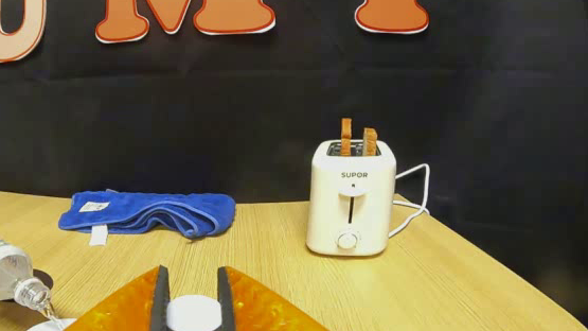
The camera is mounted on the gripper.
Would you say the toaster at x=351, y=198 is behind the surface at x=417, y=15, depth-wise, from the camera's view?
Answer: no
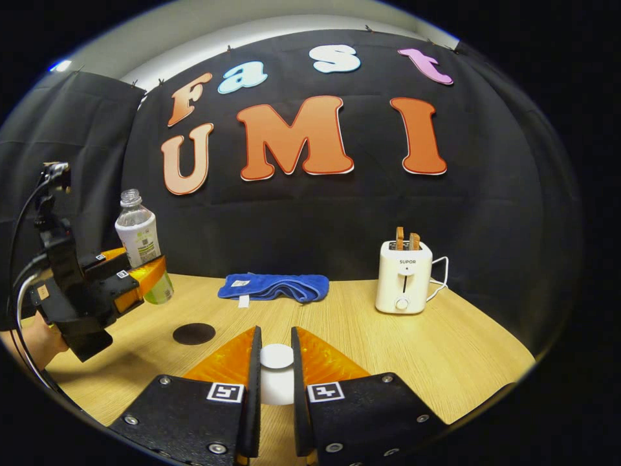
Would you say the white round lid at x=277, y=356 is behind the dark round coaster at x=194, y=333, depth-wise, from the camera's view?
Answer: no
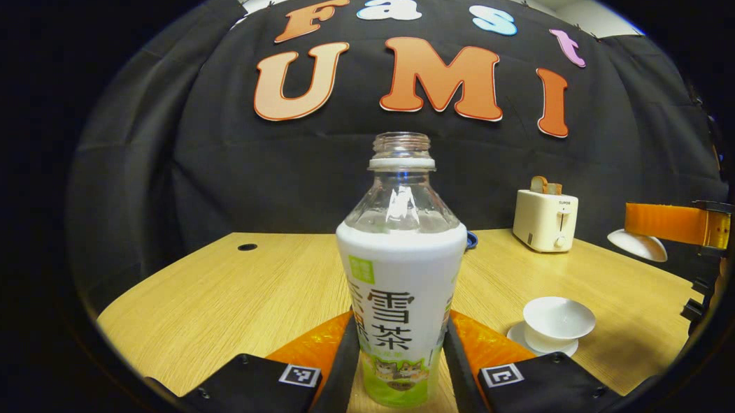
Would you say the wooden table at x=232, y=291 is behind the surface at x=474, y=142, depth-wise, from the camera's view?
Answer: no
